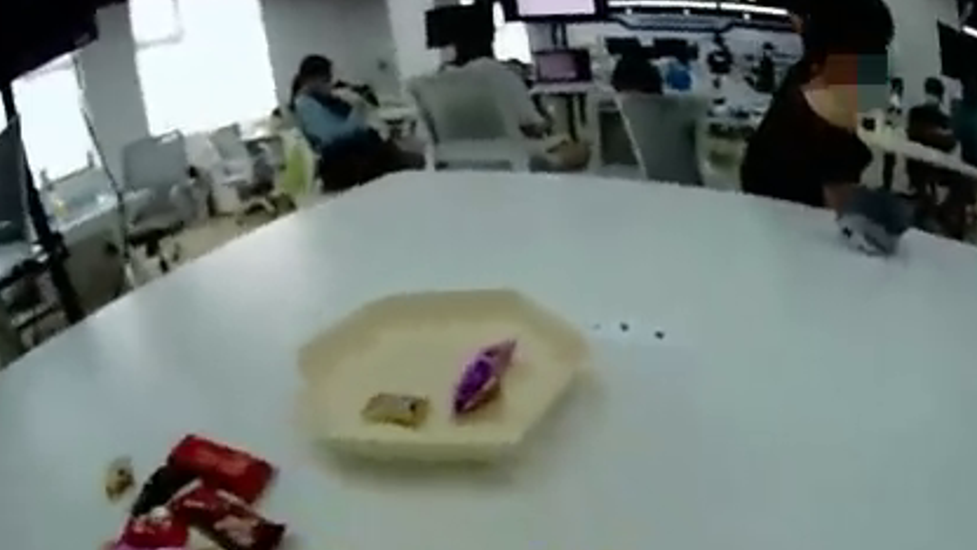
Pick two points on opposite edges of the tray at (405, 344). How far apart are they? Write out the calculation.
Physical size ≈ 20.1 cm
Opposite edges: (304, 376), (574, 376)
Apparent size = 574 - 304 = 270 px
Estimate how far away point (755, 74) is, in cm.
437.6
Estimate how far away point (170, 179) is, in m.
2.497
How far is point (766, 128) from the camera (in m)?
0.799
